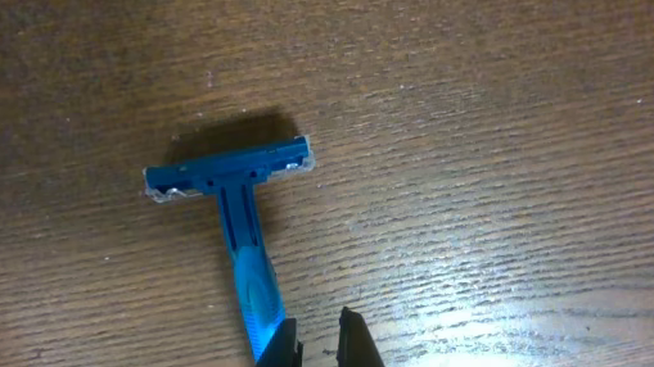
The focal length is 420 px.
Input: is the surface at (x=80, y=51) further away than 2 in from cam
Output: Yes
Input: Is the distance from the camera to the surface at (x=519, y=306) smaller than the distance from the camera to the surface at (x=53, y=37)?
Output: No
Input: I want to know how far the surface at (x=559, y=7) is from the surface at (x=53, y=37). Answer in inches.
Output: Around 5.3 in
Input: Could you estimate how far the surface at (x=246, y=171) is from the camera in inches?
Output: Around 4.2 in
